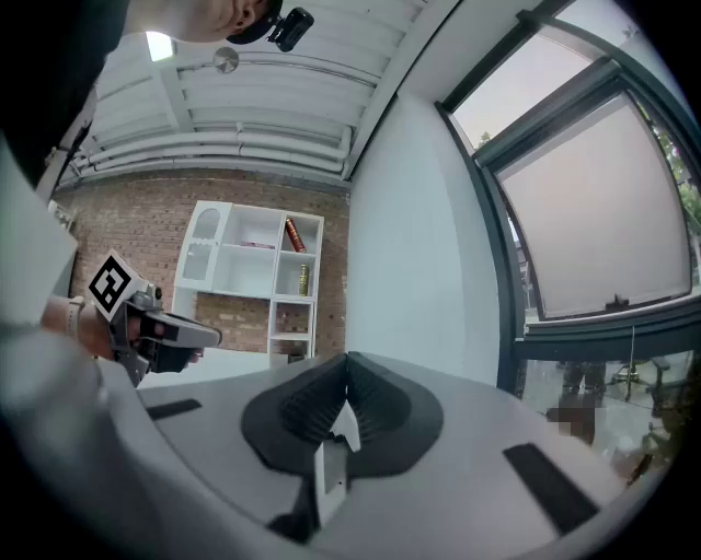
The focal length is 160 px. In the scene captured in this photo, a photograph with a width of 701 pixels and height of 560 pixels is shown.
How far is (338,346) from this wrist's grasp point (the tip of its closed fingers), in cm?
141.1

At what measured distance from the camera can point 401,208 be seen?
821 mm

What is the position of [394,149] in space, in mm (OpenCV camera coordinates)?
(284, -827, 905)

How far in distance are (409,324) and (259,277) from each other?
1.137 m

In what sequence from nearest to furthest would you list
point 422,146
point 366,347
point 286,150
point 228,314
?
point 422,146, point 366,347, point 228,314, point 286,150

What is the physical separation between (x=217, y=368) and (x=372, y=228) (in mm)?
1558

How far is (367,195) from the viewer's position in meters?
1.269

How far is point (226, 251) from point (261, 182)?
86.4 cm

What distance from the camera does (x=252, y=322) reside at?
46.94 inches

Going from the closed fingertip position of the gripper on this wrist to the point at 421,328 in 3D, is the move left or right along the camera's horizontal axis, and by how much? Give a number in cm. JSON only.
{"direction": "right", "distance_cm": 28.4}

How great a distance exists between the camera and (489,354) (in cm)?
45.4

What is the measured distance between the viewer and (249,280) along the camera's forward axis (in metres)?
1.186

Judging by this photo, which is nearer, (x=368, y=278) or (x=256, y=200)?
(x=368, y=278)

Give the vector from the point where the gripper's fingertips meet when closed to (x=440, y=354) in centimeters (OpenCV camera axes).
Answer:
(31.3, 21.6, 38.9)

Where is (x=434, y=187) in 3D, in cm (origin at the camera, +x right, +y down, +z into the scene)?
(34.1, -36.5, 59.2)

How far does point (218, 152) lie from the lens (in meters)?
1.062

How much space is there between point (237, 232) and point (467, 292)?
1556 mm

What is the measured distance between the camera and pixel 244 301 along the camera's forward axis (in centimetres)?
120.1

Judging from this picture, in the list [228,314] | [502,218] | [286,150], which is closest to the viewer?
[502,218]

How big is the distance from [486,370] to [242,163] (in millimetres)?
2343

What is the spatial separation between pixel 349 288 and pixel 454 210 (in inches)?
41.53

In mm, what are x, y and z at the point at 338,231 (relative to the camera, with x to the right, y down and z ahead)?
(-121, -446, 1604)

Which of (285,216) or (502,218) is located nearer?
(502,218)

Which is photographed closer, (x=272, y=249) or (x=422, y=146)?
(x=422, y=146)

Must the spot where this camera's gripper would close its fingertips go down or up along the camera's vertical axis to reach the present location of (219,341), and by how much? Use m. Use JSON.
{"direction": "down", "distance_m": 0.032}

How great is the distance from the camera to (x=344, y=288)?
59.57 inches

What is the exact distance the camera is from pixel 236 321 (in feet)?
3.765
